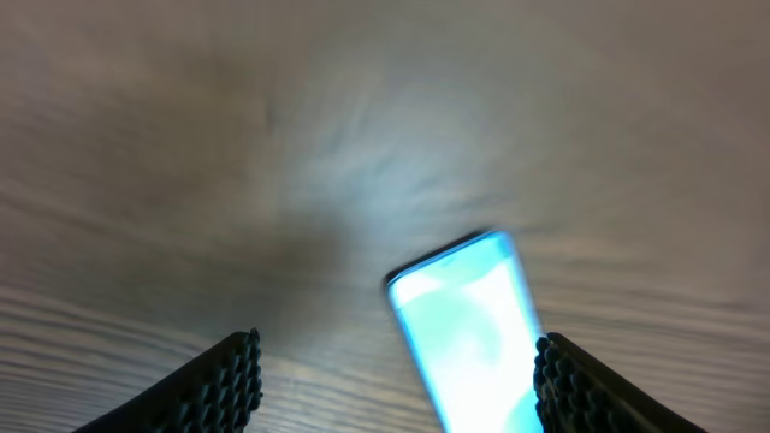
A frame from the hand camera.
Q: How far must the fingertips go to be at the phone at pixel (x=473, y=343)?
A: ~145 millimetres
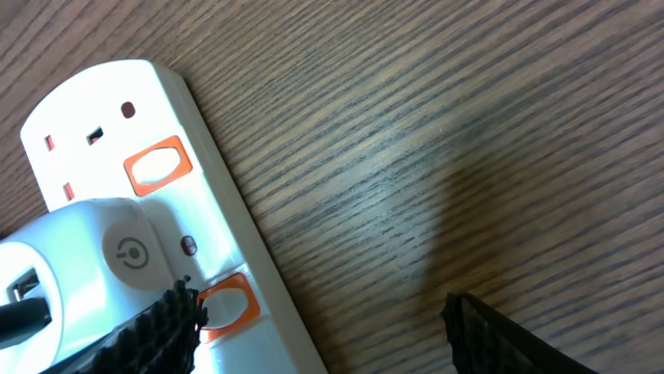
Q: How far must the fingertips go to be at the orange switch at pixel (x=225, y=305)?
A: ~36 millimetres
